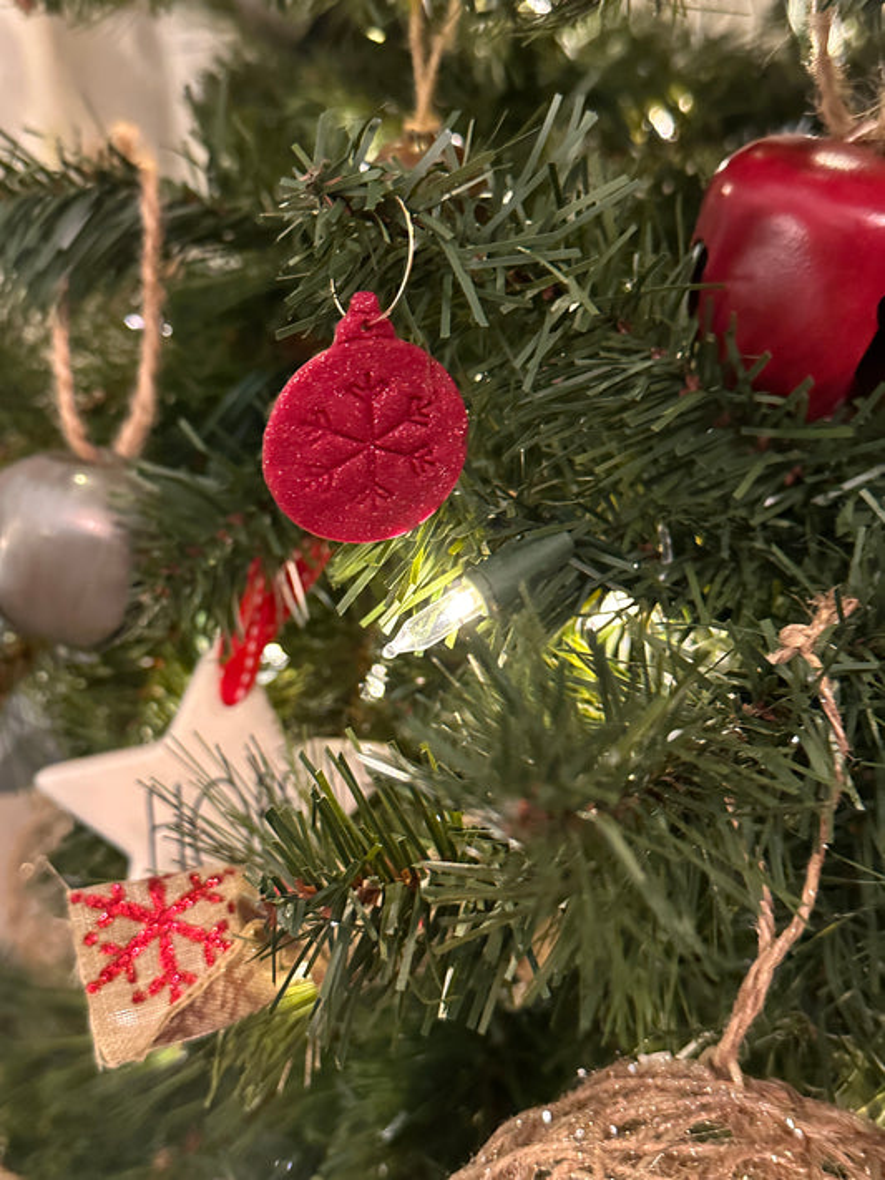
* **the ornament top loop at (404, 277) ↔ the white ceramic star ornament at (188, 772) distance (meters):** 0.161
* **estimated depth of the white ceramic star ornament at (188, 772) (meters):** 0.365
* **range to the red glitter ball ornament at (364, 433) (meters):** 0.254
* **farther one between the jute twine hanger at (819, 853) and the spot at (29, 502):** spot at (29, 502)
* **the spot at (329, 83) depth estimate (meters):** 0.392
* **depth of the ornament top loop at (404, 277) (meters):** 0.243
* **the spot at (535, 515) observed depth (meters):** 0.278
